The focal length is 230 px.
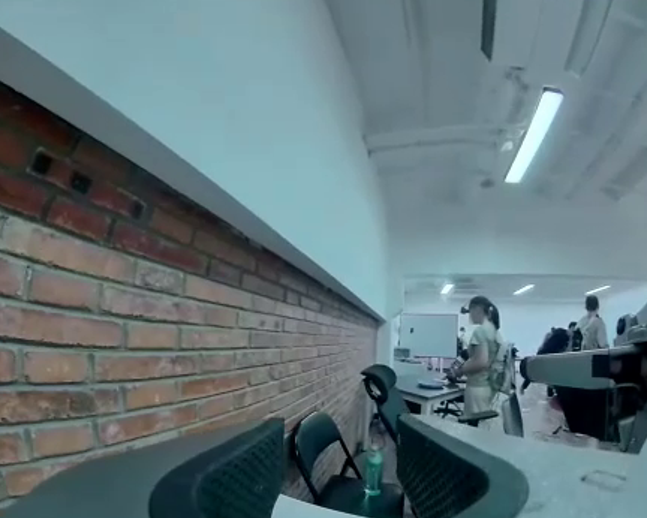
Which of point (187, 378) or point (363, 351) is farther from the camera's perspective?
point (363, 351)

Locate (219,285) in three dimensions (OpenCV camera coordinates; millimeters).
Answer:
(-277, 63, 577)

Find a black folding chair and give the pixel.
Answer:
(319, 454)

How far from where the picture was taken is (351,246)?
1296 millimetres

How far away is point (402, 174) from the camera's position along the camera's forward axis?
2.69 meters

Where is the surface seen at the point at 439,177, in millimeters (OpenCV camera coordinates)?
(1413, -1063, 2617)

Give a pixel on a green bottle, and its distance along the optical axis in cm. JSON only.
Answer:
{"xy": [372, 469], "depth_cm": 73.7}

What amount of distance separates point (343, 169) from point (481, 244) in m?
2.73

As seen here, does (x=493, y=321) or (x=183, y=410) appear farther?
(x=493, y=321)

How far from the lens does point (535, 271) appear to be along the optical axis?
8.371 feet

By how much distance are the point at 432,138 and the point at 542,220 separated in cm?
262.8

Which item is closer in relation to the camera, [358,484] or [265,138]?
[265,138]

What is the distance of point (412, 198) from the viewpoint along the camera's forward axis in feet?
10.24

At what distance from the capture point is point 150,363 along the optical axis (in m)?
0.36

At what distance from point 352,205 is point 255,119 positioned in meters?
0.92

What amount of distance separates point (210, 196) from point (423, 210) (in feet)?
11.05

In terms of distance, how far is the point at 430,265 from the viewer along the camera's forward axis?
121.13 inches

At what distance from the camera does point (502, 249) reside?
2.79 meters

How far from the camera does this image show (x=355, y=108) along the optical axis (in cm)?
171.5
